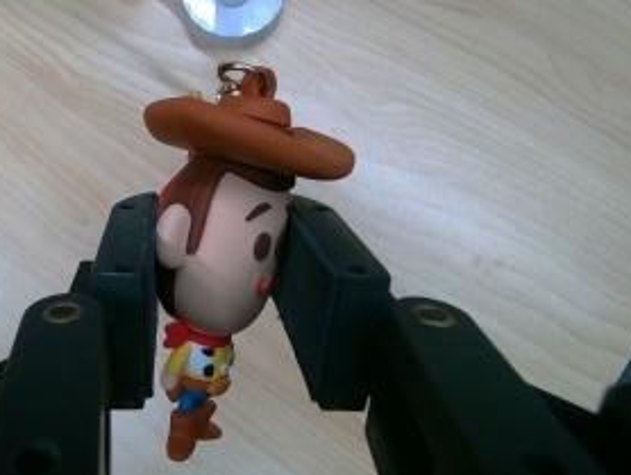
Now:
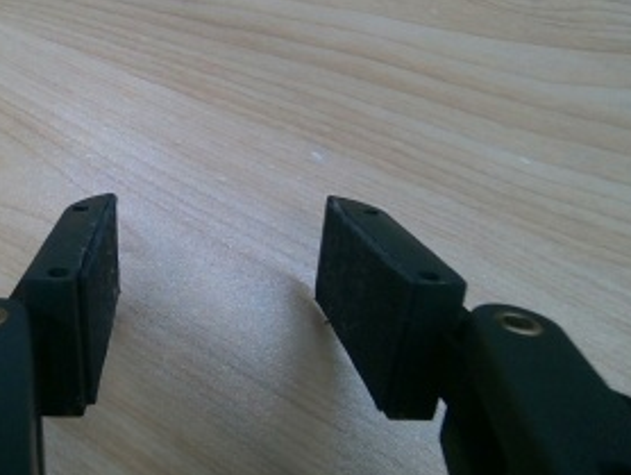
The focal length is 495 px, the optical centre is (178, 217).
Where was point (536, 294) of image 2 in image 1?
hidden
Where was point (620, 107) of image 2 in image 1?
[405, 214]
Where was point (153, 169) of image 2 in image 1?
hidden
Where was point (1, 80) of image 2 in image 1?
[84, 165]
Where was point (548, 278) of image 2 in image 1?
hidden
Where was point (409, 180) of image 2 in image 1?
hidden
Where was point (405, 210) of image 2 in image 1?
hidden
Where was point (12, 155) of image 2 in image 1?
[94, 216]
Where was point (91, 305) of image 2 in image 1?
on the gripper
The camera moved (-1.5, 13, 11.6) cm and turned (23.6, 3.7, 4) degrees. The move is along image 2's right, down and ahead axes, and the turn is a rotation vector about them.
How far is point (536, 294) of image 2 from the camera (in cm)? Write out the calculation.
Same point in image 1: hidden, so can't triangulate
Estimated depth ≈ 11.1 cm
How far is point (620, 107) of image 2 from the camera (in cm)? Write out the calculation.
Same point in image 1: (405, 214)
Lens distortion: small
With the camera's turn undone = (405, 214) rotated by (-23.6, -3.7, -4) degrees = (390, 410)
Shift in y = 410 - 107 = 303 px
Pixels from centre = 410 - 217 = 193 px
Depth = (focal length · move down - pixels from centre · move ahead) / shift = (495 · 13 - 193 · 11.6) / 303 = (6435 - 2238.8) / 303 = 4196.2 / 303 = 13.8 cm
